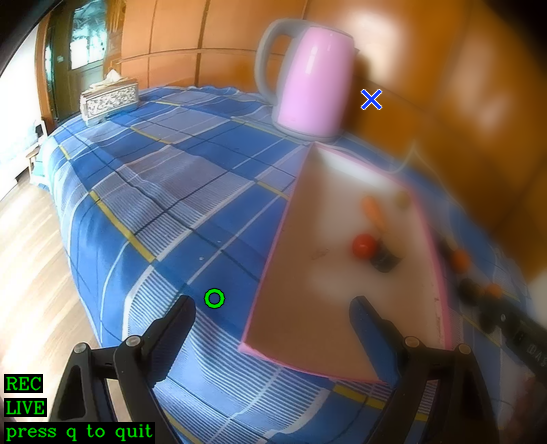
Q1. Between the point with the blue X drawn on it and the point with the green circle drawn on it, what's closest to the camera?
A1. The point with the green circle drawn on it.

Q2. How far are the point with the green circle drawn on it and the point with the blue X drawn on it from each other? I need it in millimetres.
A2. 549 millimetres.

